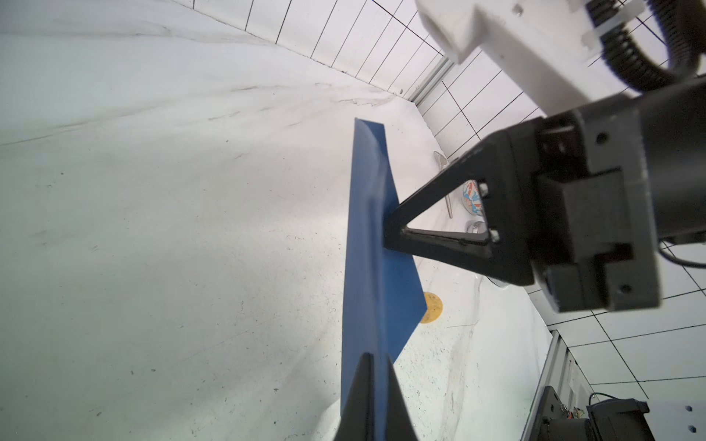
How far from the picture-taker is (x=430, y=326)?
347 millimetres

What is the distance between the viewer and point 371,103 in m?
0.59

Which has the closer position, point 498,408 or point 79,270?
point 79,270

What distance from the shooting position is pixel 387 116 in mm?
612

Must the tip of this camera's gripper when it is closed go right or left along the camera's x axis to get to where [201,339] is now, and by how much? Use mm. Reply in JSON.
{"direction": "left", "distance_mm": 123}

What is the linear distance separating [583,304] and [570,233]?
26 mm

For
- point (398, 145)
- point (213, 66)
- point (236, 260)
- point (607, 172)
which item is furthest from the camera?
point (398, 145)

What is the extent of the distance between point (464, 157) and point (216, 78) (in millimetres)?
348

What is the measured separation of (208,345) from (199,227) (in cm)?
9.5

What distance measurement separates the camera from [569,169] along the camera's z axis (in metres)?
0.09

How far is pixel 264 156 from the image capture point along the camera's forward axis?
30.9 cm

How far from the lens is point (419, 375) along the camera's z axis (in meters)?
0.29

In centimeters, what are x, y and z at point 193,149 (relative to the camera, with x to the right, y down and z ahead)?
(-17.6, -7.0, 25.4)

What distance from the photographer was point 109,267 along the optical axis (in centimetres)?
17.4

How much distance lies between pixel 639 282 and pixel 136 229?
0.29 meters

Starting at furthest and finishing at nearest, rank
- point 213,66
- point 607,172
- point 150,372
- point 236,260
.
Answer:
point 213,66, point 236,260, point 150,372, point 607,172

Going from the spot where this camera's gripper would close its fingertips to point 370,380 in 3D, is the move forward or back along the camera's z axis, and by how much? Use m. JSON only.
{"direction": "back", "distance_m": 0.018}

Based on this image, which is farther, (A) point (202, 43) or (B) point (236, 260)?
(A) point (202, 43)

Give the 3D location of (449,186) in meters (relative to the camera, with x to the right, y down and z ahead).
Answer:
(0.042, -0.016, 0.121)

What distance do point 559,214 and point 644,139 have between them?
0.03 meters

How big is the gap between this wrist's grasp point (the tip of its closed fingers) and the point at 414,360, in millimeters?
241

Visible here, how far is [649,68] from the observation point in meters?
0.09

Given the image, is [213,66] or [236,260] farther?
[213,66]

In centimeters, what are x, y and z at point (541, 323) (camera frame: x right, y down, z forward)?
(42.0, 22.5, 58.7)

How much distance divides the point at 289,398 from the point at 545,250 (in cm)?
21.1

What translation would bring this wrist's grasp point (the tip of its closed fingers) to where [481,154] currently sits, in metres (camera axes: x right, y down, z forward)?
(0.051, -0.078, 0.012)

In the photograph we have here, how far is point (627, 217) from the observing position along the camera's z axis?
7.4 centimetres
